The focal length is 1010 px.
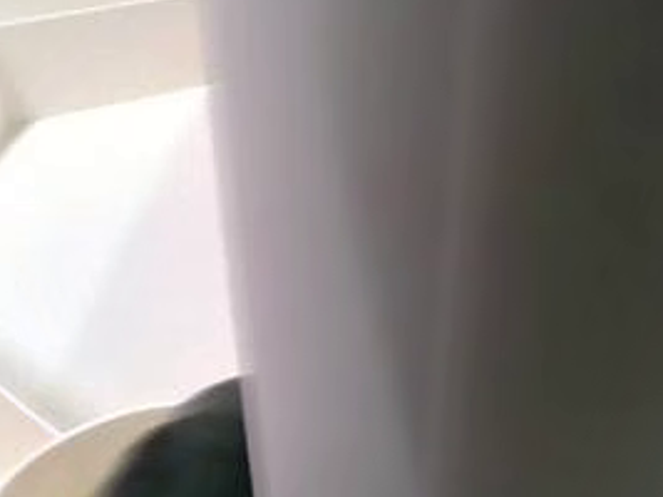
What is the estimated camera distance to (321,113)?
0.05 m

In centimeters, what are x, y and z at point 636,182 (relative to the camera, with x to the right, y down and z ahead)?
(1.5, -0.3, 4.7)

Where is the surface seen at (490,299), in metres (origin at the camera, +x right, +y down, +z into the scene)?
(0.008, 0.003, 0.052)

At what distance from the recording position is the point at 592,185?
0.05m

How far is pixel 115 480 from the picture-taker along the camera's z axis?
0.07m

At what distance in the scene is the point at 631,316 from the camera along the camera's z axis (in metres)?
0.05

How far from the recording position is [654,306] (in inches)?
1.97

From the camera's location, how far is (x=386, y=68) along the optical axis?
4.9 cm

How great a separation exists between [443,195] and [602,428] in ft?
0.05

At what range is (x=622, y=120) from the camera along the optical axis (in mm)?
46

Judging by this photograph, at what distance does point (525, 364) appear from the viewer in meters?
0.05

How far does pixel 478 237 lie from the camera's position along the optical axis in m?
0.05

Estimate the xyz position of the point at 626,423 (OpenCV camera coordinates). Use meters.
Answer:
(0.016, 0.010, 0.054)
